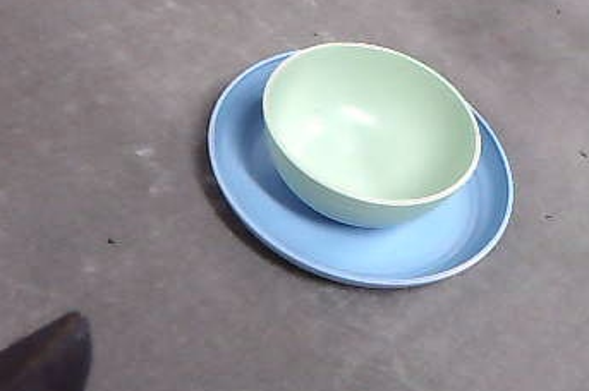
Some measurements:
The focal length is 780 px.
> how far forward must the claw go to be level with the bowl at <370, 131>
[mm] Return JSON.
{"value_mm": 406}
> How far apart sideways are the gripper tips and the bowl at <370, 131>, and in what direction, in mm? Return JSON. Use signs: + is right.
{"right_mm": -10}
